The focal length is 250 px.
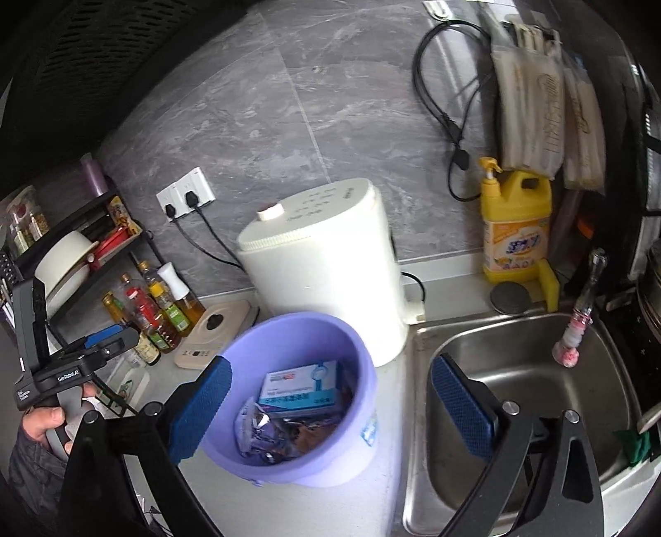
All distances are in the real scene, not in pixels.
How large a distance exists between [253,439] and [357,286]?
0.213 metres

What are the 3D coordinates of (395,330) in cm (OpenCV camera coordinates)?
(9.6, 7.1, 36.4)

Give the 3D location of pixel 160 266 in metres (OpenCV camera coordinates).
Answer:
(-0.519, -0.048, 0.649)

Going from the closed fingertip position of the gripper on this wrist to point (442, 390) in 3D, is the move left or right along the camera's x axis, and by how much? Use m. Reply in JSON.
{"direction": "right", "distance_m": 0.047}

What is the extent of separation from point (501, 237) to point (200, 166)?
0.612 meters

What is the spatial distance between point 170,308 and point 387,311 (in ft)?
1.977

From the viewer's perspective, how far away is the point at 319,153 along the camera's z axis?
41.7 cm

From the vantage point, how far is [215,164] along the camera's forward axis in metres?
0.456

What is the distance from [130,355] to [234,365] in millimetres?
569

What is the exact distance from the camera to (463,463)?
8.55 inches

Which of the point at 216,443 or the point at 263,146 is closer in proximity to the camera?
the point at 216,443

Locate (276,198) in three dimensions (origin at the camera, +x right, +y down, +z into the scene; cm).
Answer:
(-10.9, -16.9, 48.7)

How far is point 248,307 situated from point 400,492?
1.759 ft

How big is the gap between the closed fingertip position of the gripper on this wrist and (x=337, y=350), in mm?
162

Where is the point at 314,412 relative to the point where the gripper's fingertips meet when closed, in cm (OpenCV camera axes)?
(-1.9, 10.6, 12.5)

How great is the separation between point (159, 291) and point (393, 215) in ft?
2.041

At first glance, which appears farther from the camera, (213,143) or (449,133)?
(213,143)

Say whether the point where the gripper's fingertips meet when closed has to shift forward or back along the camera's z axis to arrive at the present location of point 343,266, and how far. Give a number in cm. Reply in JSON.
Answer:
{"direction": "forward", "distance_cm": 15.3}

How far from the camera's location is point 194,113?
1.270 feet

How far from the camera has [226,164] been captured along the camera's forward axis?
1.490ft

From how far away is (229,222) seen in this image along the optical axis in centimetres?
54.0

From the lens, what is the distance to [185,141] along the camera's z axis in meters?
0.429

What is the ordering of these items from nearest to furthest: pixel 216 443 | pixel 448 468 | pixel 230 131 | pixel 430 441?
pixel 216 443, pixel 448 468, pixel 430 441, pixel 230 131

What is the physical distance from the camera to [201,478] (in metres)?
0.287

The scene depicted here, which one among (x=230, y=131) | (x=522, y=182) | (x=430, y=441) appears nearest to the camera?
(x=430, y=441)

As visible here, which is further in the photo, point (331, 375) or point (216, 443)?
point (331, 375)

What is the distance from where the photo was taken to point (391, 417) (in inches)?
12.14
